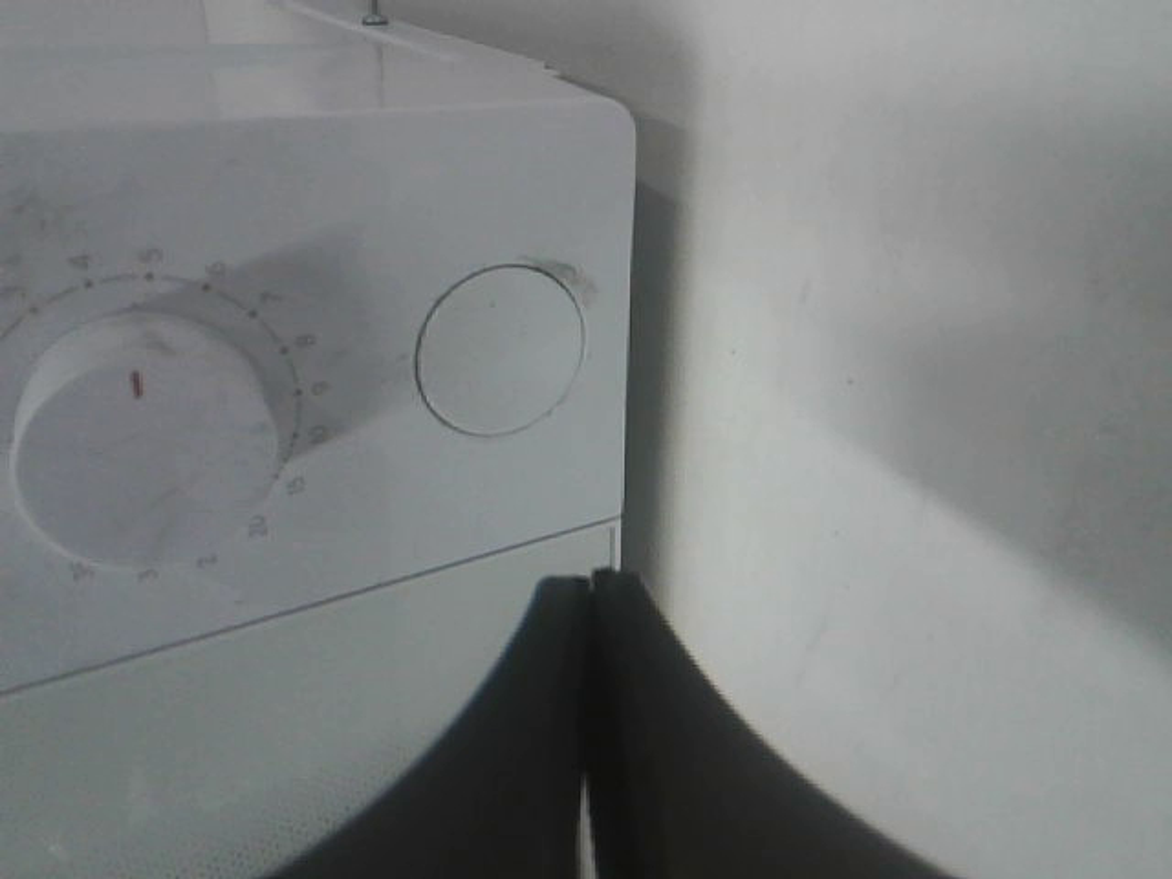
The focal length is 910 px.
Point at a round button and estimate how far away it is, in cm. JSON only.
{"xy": [500, 348], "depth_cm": 18.4}
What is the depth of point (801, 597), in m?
0.183
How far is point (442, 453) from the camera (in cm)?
18.8
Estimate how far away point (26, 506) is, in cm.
13.9
